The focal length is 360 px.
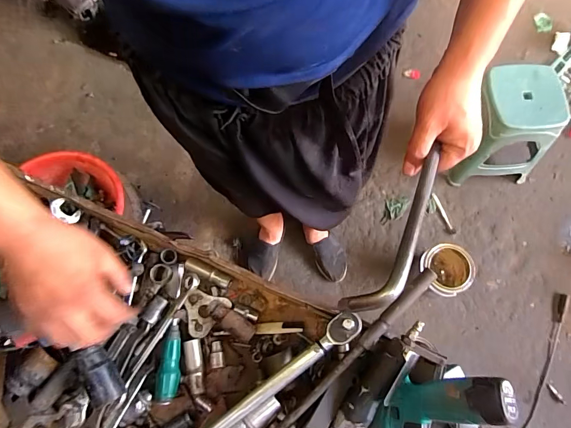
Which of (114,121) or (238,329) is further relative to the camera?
(114,121)

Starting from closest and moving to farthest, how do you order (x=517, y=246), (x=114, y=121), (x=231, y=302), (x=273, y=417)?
(x=273, y=417), (x=231, y=302), (x=517, y=246), (x=114, y=121)

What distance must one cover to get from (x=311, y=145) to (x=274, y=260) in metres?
0.744

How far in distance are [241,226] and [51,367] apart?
853mm

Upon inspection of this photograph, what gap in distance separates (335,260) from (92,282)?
3.118ft

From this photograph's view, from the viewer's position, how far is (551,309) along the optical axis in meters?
1.206

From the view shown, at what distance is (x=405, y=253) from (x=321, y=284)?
0.971m

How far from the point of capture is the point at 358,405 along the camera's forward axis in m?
0.452

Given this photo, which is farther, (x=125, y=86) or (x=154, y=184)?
(x=125, y=86)

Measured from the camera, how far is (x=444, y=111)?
1.295ft

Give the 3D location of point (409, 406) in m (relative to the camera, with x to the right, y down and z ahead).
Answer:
(0.160, 0.249, 0.443)

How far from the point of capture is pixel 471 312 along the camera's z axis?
121.4 cm

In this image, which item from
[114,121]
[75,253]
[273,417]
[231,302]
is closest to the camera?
[75,253]

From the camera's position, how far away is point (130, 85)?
1.621 m

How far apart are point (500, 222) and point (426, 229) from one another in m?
0.301

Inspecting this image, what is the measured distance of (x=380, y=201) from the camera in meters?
1.378

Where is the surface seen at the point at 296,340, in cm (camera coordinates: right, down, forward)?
(1.9, 19.4, 54.8)

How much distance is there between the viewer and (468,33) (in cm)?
37.8

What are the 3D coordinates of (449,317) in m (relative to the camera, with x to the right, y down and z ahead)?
(0.574, 0.363, 1.206)

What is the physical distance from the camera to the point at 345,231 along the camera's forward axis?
4.430 ft

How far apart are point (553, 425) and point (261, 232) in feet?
3.772

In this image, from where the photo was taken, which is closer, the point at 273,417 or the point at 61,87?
the point at 273,417

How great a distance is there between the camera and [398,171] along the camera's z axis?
1.409m
